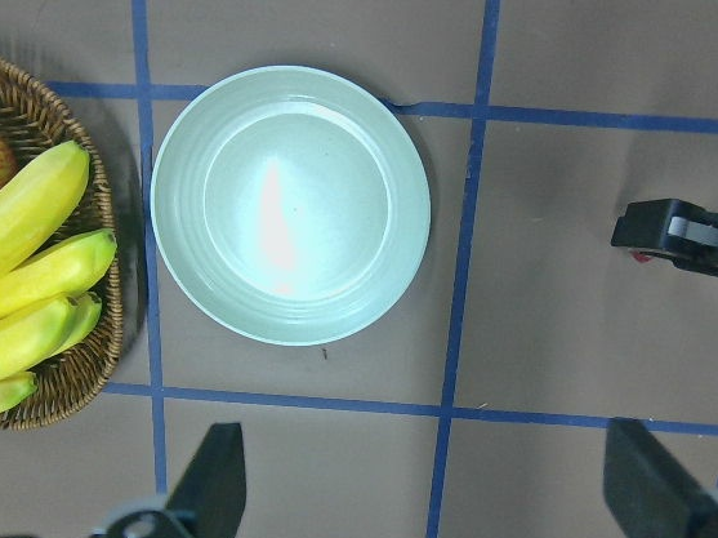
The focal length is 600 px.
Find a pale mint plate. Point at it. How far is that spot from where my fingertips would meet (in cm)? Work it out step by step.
Where the fingertips would meet: at (423, 433), depth ≈ 15.9 cm
Pale mint plate: at (290, 195), depth ≈ 44.0 cm
Forward = object depth − fingertip depth = 44.0 − 15.9 = 28.1 cm
Right of the fingertips ≈ -7.7 cm
Down from the fingertips ≈ -10.5 cm
Total distance = √(forward² + right² + down²) = √(28.1² + (-7.7)² + (-10.5)²) = 31.0 cm
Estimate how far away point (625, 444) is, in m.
0.131
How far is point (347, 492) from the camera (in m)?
0.524
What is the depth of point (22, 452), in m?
0.523
